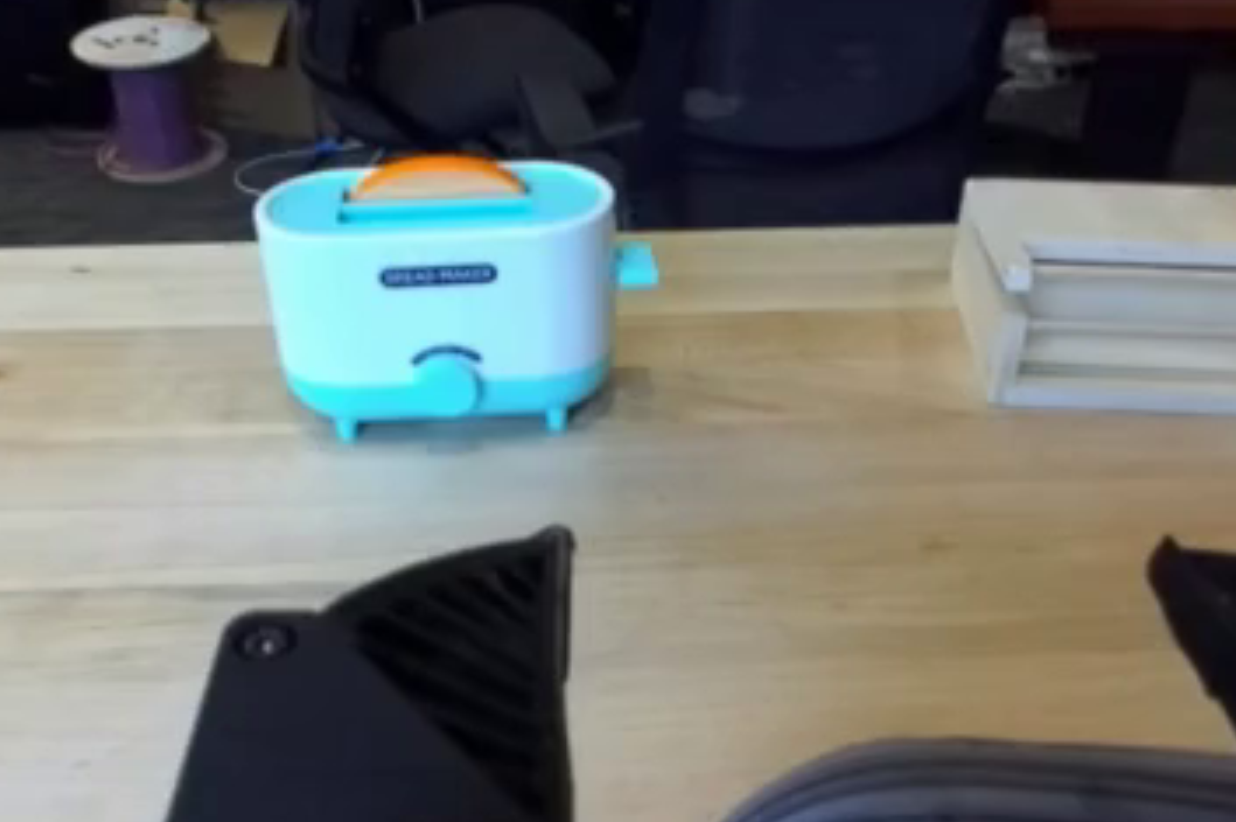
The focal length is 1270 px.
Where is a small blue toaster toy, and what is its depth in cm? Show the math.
Pixel: (442, 260)
Edges: (450, 160), (463, 415)
Span in pixels = √((463 − 450)² + (415 − 160)²) = 255 px
Real span ≈ 9.8 cm
Distance = focal length × real span / span in pixels = 1270 × 9.8 / 255 = 48.8 cm
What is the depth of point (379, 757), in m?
0.12
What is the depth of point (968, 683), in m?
0.40
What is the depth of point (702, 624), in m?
0.43
